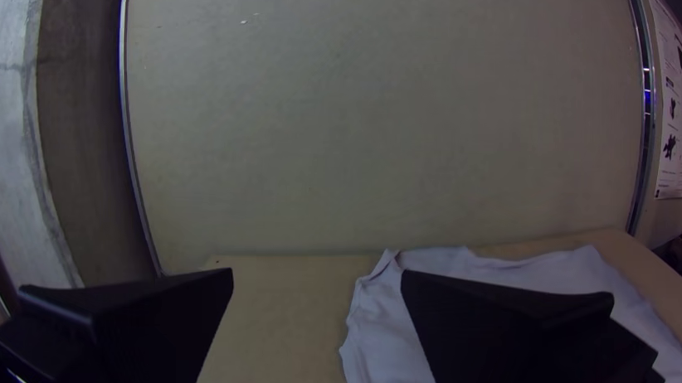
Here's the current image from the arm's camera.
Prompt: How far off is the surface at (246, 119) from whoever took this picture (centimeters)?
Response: I'd estimate 49.0 centimeters.

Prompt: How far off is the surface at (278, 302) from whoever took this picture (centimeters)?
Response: I'd estimate 43.1 centimeters.

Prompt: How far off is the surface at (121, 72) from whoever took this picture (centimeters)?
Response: I'd estimate 41.4 centimeters.

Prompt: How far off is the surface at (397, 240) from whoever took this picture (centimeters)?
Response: I'd estimate 59.1 centimeters.

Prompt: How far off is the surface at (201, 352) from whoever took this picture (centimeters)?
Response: I'd estimate 6.9 centimeters.

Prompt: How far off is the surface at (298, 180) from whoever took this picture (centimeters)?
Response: I'd estimate 53.8 centimeters.

